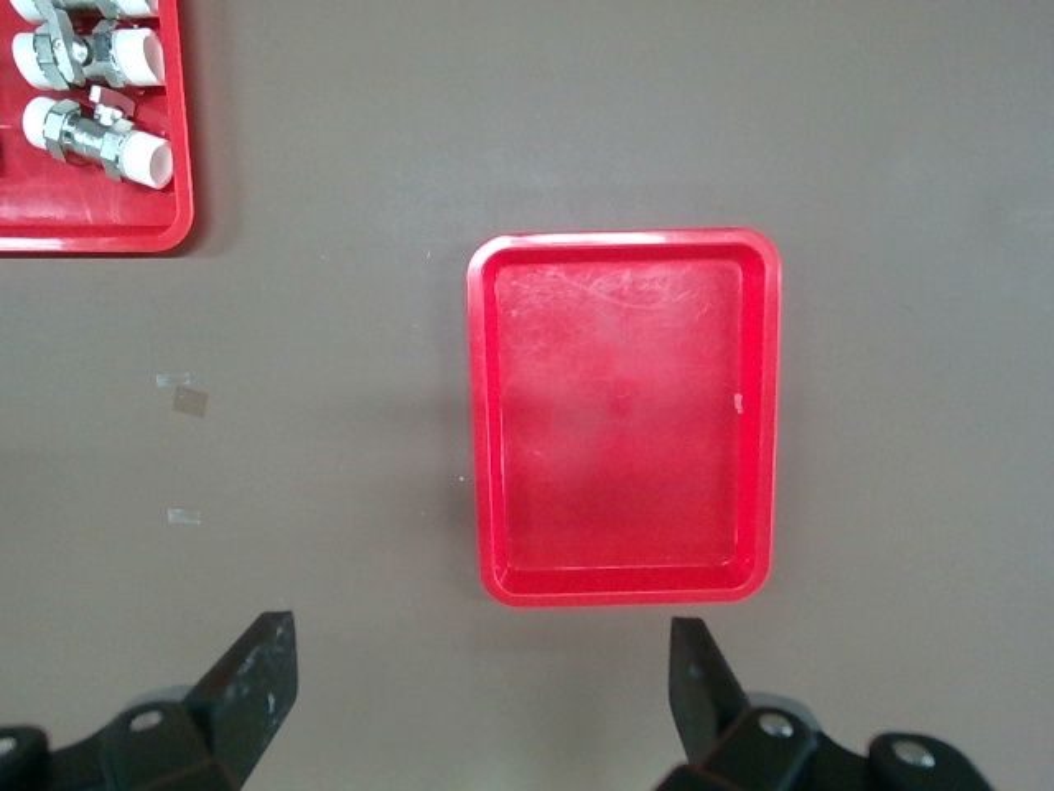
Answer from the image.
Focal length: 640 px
Say the depth of the plain red tray @ 626,421.
[1] 58.1 cm
[2] 14.9 cm
[3] 7.6 cm
[4] 29.5 cm
[1]
is the plain red tray @ 626,421 thinner than 17 cm across
[1] Yes
[2] No
[2]
Find the real distance, not the image one, between the plain red tray @ 626,421 and the wider red tray @ 99,239.
[1] 23.6 cm
[2] 48.5 cm
[3] 11.4 cm
[2]
